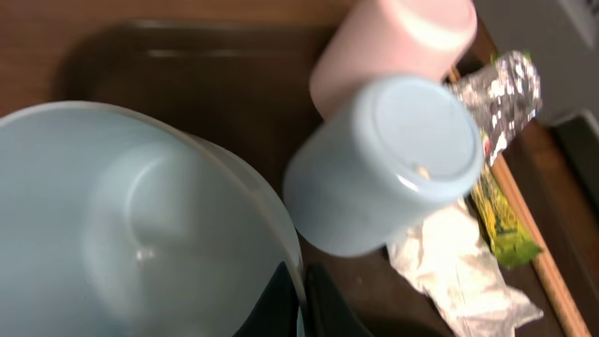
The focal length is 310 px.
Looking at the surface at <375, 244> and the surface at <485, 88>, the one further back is the surface at <485, 88>.
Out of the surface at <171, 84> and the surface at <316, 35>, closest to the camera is the surface at <171, 84>.
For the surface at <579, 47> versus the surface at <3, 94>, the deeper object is the surface at <579, 47>.
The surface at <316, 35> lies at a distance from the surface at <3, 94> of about 7.7in.
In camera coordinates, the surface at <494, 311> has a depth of 6.7in.
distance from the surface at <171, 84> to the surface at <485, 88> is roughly 8.5in
